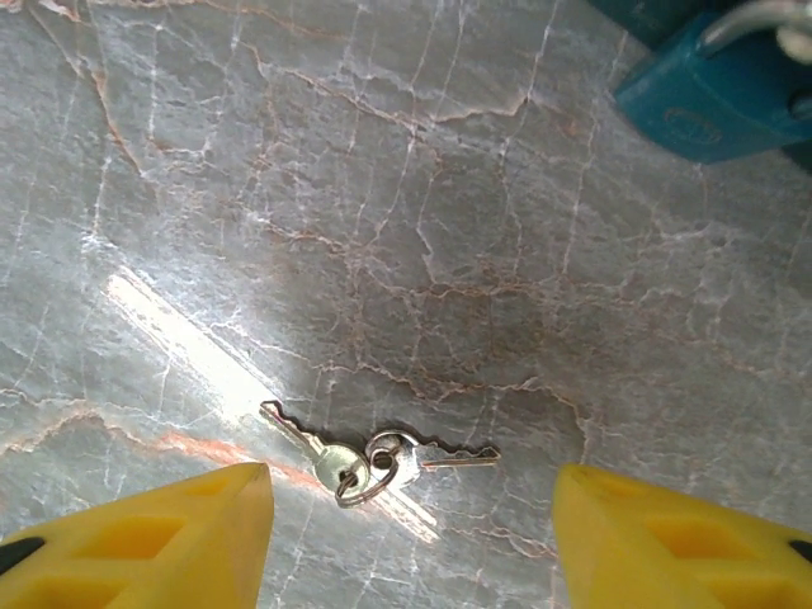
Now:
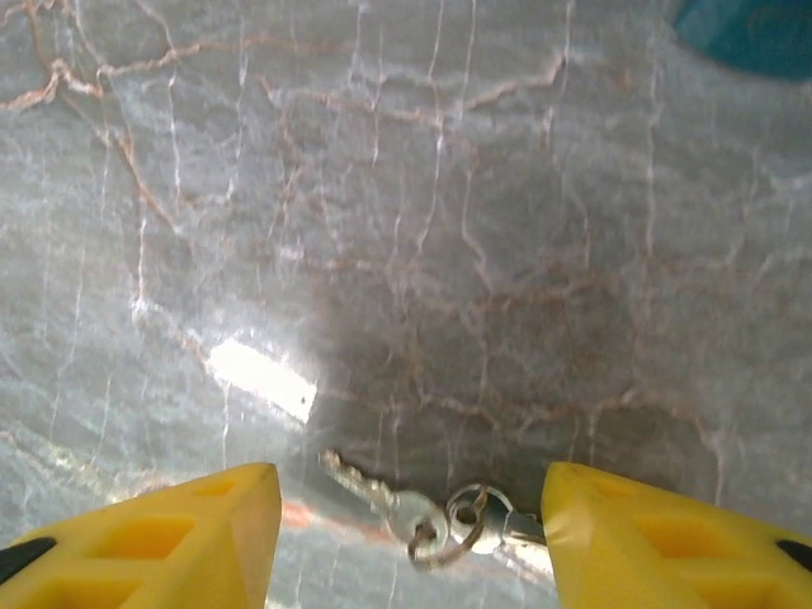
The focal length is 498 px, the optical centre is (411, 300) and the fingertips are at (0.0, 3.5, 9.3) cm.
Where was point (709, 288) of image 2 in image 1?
[603, 307]
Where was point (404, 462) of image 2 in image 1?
[333, 416]
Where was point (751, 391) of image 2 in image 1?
[618, 390]
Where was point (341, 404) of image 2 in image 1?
[284, 359]
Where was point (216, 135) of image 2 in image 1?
[198, 91]
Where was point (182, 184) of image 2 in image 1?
[155, 131]
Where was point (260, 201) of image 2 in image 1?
[235, 163]
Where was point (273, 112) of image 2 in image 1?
[260, 83]
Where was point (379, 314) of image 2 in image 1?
[332, 285]
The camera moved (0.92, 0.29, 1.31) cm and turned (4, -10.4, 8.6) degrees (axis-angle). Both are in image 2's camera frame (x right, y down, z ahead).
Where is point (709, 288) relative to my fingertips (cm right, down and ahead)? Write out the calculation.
Same point in image 1: (603, 307)
Lens distortion: small
With the camera's turn undone = (603, 307) rotated by (-4, 10.4, -8.6) degrees = (718, 305)
Disparity in y = 305 − 288 = 17 px
Pixels from centre = 305 − 300 = 5 px
Depth = (focal length × move down − pixels from centre × move ahead) / disparity = (498 × 0.29 − 5 × 1.31) / 17 = (144.42 − 6.55) / 17 = 137.87 / 17 = 8.1 cm
Right of the camera = (x − centre x) × depth / focal length = (709 − 411) × 8.1 / 498 = 4.8 cm
Down from the camera = (y − centre y) × depth / focal length = (288 − 300) × 8.1 / 498 = -0.2 cm
From the fingertips = (right, down, depth) − fingertips = (4.8, -0.2, 8.1) − (0.0, 3.5, 9.3) = (4.8, -3.7, -1.2) cm
Between the fingers? no
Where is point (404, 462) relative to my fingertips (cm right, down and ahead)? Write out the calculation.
Same point in image 1: (333, 416)
Lens distortion: small
With the camera's turn undone = (333, 416) rotated by (-4, 10.4, -8.6) degrees = (444, 456)
Disparity in x = 444 − 404 = 40 px
Pixels from centre = 444 − 411 = 33 px
Depth = (focal length × move right − pixels from centre × move ahead) / disparity = (498 × 0.92 − 33 × 1.31) / 40 = (458.16 − 43.23) / 40 = 414.93 / 40 = 10.4 cm
Right of the camera = (x − centre x) × depth / focal length = (404 − 411) × 10.4 / 498 = -0.1 cm
Down from the camera = (y − centre y) × depth / focal length = (462 − 300) × 10.4 / 498 = 3.4 cm
From the fingertips = (right, down, depth) − fingertips = (-0.1, 3.4, 10.4) − (0.0, 3.5, 9.3) = (-0.1, -0.1, 1.1) cm
Between the fingers? maybe
